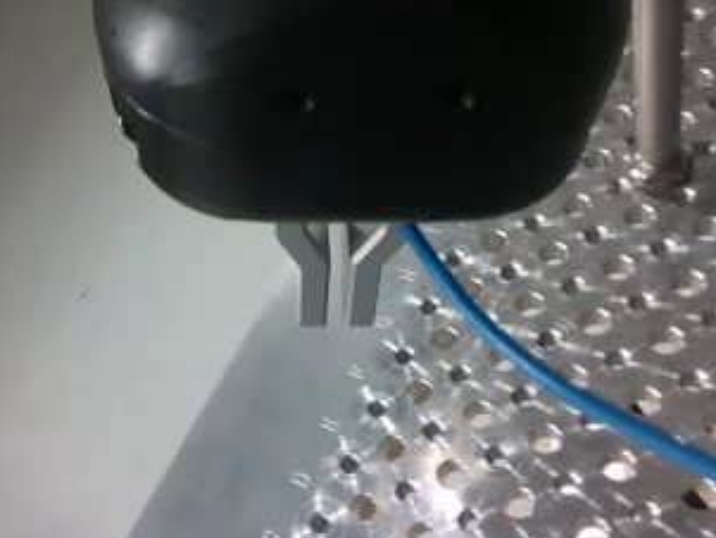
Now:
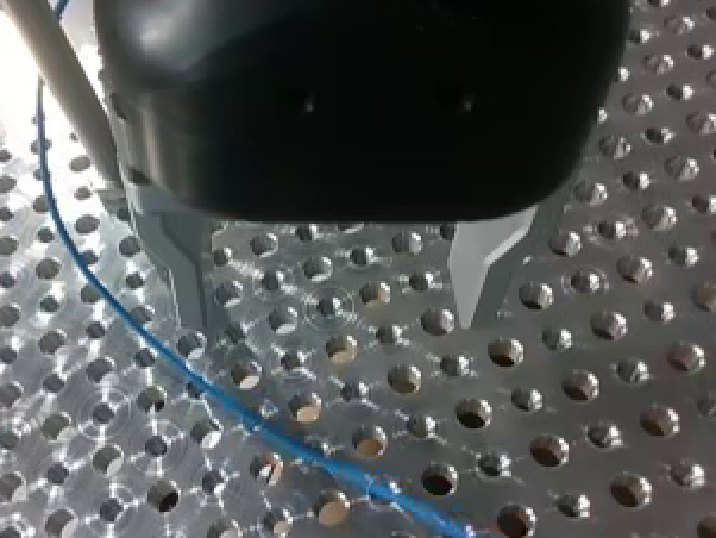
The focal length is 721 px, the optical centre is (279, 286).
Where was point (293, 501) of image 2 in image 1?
out of view
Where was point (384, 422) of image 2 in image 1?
out of view
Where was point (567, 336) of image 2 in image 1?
out of view
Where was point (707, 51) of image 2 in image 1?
out of view
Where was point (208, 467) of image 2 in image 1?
out of view
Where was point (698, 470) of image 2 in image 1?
out of view
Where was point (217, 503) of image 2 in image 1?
out of view
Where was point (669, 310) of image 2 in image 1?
out of view
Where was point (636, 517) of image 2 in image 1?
out of view
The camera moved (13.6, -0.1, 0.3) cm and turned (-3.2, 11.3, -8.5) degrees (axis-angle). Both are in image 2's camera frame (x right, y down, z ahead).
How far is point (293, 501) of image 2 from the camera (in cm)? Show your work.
Match in image 1: out of view, so can't triangulate
Depth by eye ≈ 18.7 cm
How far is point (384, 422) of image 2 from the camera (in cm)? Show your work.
Match in image 1: out of view, so can't triangulate
Depth by eye ≈ 19.3 cm
